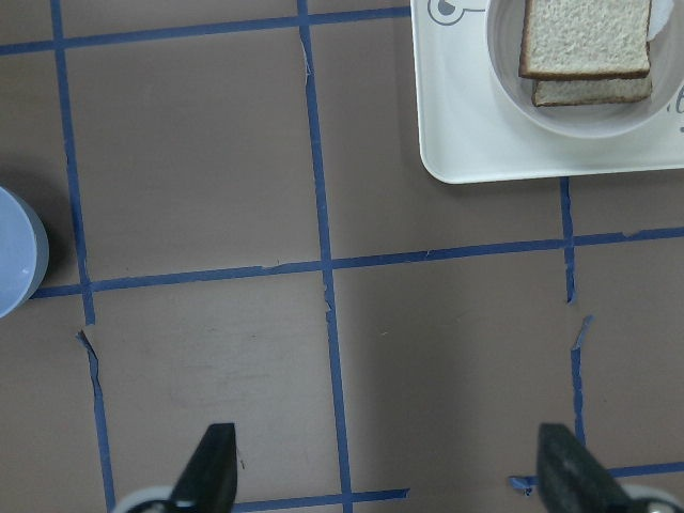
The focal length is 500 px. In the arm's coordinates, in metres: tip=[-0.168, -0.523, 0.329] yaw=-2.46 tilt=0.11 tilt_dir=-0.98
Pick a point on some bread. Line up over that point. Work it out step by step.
Bread: pixel (575, 40)
Going straight down, the gripper lands at: (357, 315)
Error right in the picture: about 0.201 m
Error up in the picture: about 0.248 m
Picture right, in the arm's axes = (cos(yaw), sin(yaw)) = (cos(-2.46), sin(-2.46)) = (-0.777, -0.630)
Picture up, in the arm's axes = (-sin(yaw), cos(yaw)) = (0.630, -0.777)
Move = error right * picture right + error up * picture up = 0.201 * (-0.777, -0.630) + 0.248 * (0.630, -0.777) = (0.000, -0.319) m
New position = tip + move = (-0.168, -0.523) + (0.000, -0.319) = (-0.168, -0.842) m
Length of the move = sqrt(0.000^2 + (-0.319)^2) = 0.319 m
Lined up before moving (within 0.02 m)? 0.319 >= 0.02, so no
